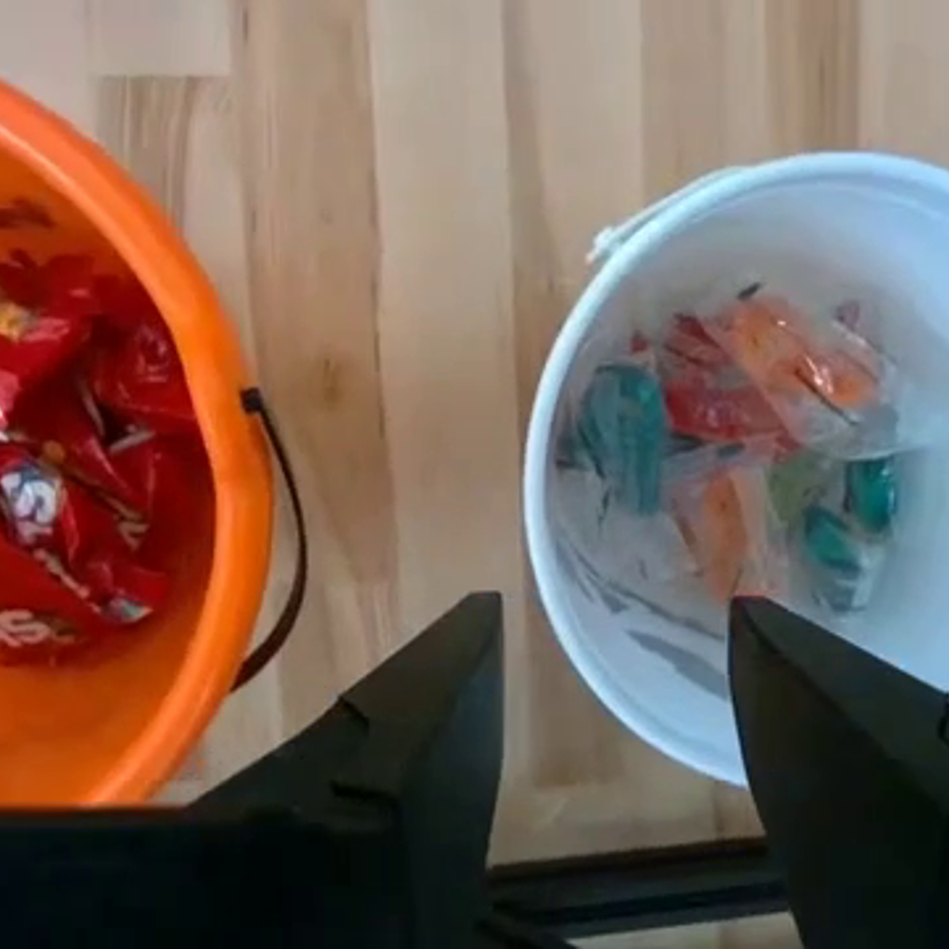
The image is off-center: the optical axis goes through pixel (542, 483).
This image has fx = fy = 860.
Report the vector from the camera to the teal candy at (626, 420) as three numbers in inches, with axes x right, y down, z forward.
(1.0, -0.7, 10.0)
